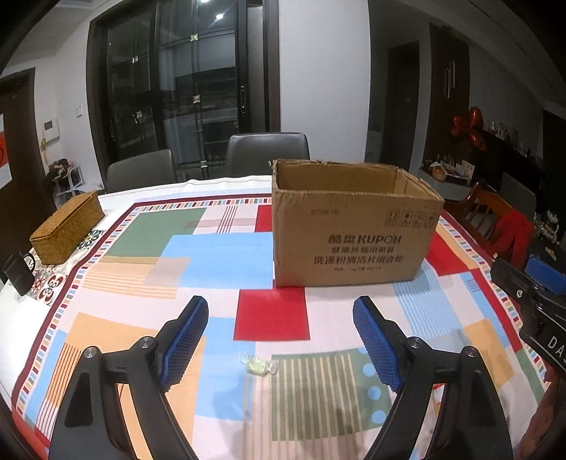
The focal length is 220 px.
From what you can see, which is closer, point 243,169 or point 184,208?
point 184,208

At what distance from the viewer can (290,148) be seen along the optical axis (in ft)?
3.002

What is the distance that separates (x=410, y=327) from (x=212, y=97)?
161.5cm

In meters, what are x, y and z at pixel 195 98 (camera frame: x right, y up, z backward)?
(-0.601, 1.006, -1.213)

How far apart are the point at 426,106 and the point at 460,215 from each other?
2.018m

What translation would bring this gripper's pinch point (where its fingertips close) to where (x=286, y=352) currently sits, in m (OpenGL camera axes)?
(0.008, -0.099, -0.106)

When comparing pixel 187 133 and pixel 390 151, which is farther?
pixel 390 151

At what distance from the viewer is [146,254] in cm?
38.6

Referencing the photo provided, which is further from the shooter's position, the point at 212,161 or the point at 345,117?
the point at 212,161

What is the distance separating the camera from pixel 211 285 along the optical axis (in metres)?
0.324

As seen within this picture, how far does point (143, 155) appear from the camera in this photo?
756 mm

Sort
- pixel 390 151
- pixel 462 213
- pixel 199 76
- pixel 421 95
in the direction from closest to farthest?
pixel 462 213 → pixel 199 76 → pixel 421 95 → pixel 390 151

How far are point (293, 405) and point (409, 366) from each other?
179 mm

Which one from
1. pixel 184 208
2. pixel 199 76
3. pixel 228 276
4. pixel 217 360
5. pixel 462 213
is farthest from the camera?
pixel 199 76

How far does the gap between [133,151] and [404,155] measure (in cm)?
320.5

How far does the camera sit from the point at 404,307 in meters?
0.277

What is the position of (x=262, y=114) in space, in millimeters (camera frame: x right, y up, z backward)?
(-122, 852, -1288)

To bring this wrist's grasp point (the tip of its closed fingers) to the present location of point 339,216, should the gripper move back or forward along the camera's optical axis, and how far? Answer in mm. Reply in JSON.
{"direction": "forward", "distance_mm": 113}

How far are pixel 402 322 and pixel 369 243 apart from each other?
12.6 centimetres

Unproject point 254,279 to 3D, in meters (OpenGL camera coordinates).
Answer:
(-0.041, -0.061, -0.335)

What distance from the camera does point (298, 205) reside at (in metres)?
0.238

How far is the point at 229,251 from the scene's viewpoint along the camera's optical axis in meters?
0.393

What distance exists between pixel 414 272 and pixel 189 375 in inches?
13.92

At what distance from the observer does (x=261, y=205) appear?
538 millimetres

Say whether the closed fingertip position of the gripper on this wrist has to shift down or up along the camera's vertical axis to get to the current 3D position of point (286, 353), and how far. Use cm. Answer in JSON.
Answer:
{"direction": "down", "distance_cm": 10.0}

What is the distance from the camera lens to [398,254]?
277mm

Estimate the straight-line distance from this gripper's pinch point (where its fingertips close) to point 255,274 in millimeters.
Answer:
218
